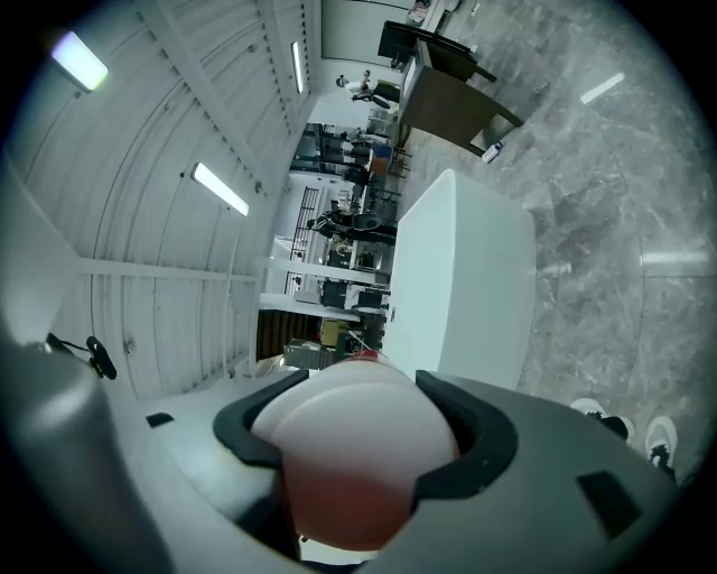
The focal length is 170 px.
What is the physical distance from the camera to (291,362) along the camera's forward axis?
3.514m

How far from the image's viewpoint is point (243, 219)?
2504 millimetres

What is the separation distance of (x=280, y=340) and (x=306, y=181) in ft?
15.480

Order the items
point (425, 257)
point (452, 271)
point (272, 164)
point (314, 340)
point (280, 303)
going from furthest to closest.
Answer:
point (314, 340) > point (280, 303) > point (272, 164) > point (425, 257) > point (452, 271)

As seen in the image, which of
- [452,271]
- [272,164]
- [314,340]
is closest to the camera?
[452,271]

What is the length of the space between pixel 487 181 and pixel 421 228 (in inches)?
31.89

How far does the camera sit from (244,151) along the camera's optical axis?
179.9cm

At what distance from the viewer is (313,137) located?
13.201 ft

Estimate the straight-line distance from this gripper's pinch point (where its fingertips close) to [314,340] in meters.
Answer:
4.918

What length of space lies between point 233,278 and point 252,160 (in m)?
1.942

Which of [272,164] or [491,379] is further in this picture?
[272,164]

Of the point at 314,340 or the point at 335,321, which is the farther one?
the point at 314,340

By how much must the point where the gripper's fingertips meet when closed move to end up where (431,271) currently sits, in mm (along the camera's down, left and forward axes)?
(-135, -314, 606)

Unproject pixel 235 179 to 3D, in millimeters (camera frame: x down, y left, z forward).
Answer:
(-1742, 1988, 2033)

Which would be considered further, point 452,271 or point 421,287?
point 421,287

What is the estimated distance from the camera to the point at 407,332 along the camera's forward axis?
892 mm

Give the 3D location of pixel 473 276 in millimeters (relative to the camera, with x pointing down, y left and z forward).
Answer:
(-54, -422, 578)

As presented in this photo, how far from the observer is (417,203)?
0.962m

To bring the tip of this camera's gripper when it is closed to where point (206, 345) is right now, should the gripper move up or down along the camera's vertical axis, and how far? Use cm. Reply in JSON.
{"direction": "down", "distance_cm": 80.6}

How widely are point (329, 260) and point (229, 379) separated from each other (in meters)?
2.978

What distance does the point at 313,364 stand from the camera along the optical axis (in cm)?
357.2

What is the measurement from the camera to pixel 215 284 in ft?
6.981

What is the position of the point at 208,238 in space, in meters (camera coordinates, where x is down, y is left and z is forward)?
(-0.725, 2.124, 1.832)

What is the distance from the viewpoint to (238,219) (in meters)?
2.369

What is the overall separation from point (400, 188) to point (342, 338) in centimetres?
327.3

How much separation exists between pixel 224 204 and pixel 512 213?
321.5 cm

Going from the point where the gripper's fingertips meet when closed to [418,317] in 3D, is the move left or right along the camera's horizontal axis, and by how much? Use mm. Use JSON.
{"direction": "right", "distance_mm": 278}
